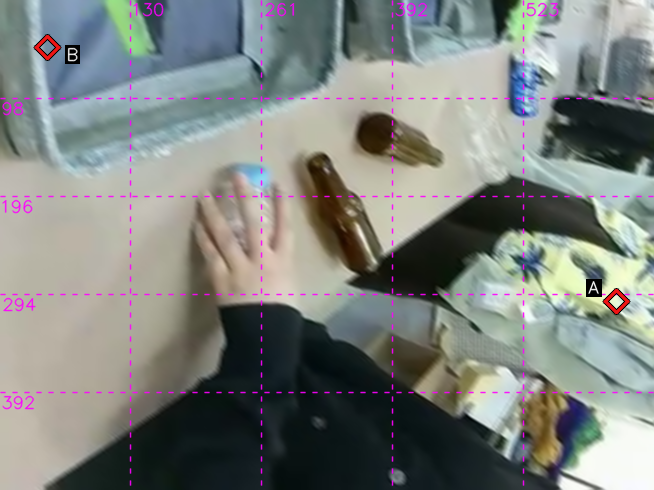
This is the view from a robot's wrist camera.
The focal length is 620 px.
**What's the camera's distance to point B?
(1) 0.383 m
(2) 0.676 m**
1

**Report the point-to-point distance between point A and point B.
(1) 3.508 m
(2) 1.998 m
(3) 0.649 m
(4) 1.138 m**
4

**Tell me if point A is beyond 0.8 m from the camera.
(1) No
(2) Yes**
2

